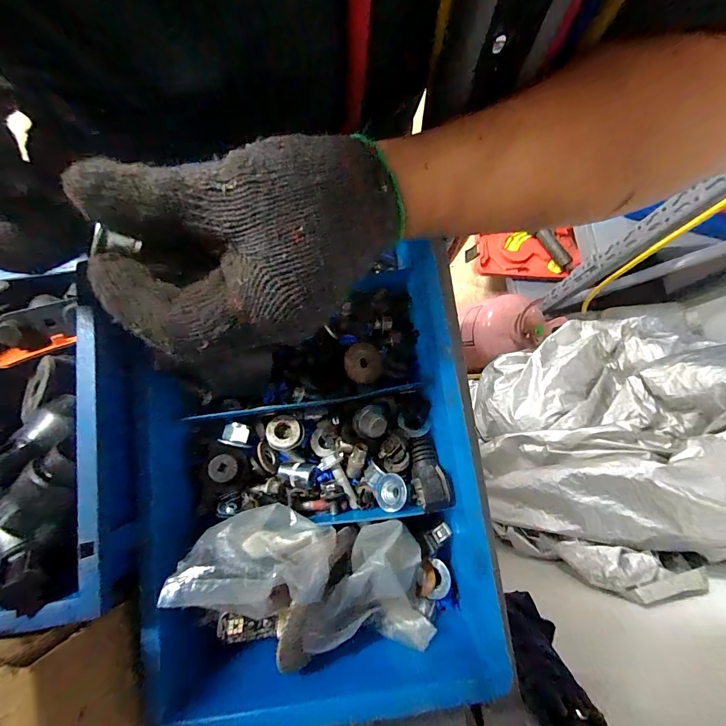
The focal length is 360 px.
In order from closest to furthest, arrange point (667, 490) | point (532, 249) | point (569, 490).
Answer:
point (667, 490)
point (569, 490)
point (532, 249)

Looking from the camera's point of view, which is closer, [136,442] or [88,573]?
[88,573]

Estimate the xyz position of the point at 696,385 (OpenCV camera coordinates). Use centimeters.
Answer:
(66.5, 4.5, 71.5)

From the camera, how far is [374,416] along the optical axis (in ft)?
0.83

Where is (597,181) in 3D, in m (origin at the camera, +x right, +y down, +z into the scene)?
(0.119, -0.093, 0.182)

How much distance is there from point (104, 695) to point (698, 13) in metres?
0.43

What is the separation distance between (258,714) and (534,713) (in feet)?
0.72

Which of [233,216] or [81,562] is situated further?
[81,562]

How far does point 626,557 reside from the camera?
2.108 ft

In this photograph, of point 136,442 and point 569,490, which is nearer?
point 136,442

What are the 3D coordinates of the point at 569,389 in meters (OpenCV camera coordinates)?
(0.508, 0.065, 0.880)

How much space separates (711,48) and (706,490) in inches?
26.35

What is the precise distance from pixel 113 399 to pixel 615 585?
0.78 metres

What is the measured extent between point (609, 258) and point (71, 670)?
3.250 feet

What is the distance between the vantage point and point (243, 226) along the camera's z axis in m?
0.15

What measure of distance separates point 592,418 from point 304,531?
869 mm

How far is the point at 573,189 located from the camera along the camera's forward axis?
0.596 feet

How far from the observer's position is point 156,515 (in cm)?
21.8

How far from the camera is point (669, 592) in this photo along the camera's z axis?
0.58 meters

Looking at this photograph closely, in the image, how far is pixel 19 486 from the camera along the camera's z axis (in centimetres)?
19.3

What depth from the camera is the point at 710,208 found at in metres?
0.58

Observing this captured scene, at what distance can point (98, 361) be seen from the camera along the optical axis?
0.20 metres

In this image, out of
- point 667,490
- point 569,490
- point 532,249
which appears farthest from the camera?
point 532,249
